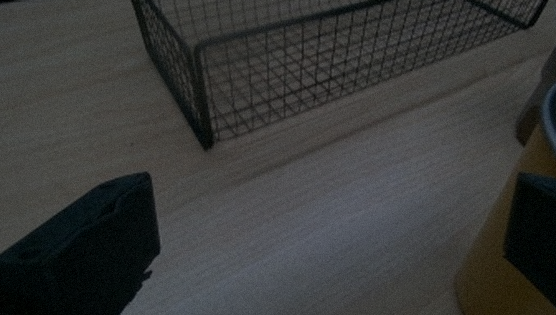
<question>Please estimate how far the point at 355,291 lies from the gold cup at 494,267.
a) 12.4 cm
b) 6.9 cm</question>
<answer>b)</answer>
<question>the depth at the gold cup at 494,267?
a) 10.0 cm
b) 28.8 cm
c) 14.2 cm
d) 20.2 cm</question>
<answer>c)</answer>
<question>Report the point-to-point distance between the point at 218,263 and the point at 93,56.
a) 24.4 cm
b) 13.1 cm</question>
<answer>a)</answer>
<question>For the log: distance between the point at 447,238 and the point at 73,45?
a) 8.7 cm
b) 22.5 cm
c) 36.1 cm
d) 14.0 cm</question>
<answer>c)</answer>
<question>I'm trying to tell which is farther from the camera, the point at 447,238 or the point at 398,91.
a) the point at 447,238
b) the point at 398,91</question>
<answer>b)</answer>
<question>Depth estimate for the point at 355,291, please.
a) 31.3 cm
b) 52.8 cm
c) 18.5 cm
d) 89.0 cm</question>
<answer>c)</answer>
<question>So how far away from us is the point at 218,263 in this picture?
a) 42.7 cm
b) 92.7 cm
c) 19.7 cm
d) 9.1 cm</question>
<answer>c)</answer>
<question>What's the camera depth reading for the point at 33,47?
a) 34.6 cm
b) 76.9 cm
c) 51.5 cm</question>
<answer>a)</answer>
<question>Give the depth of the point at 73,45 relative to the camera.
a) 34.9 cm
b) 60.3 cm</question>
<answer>a)</answer>
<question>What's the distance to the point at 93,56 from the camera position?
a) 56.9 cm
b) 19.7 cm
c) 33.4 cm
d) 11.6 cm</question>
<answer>c)</answer>
